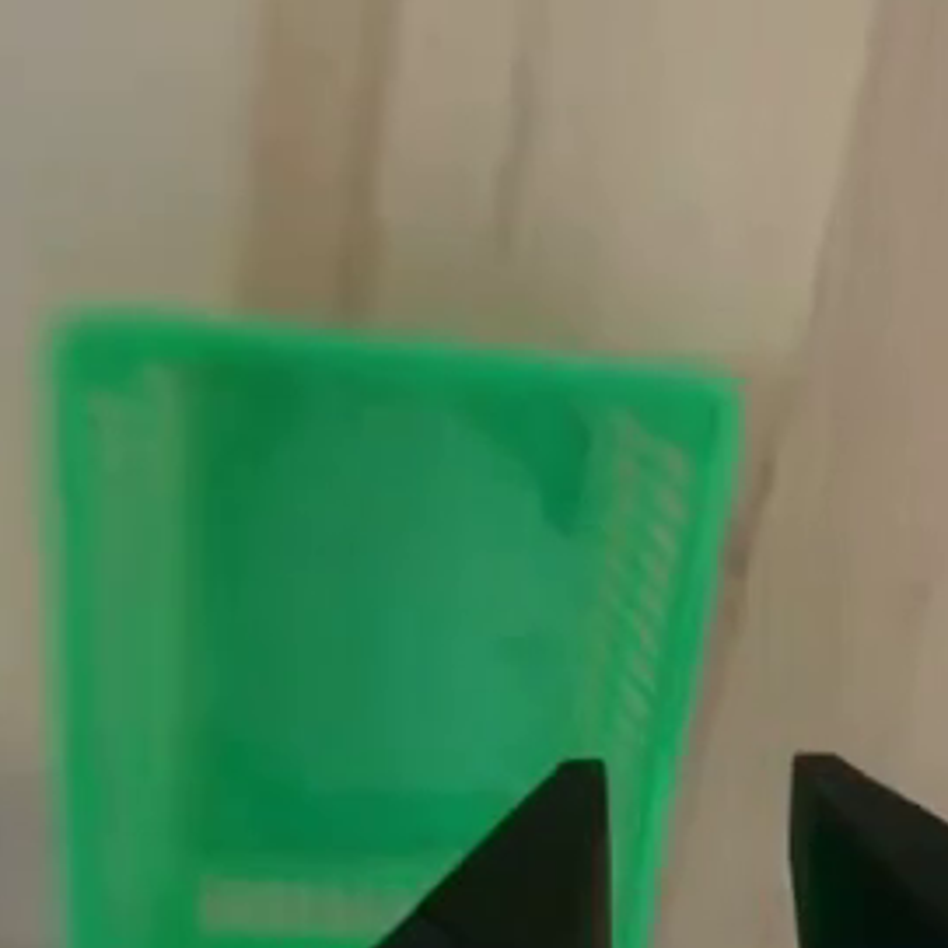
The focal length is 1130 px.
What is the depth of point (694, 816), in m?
0.29
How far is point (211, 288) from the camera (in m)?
0.23
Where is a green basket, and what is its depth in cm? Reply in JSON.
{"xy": [358, 659], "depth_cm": 26.1}
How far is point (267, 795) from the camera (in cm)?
27.0
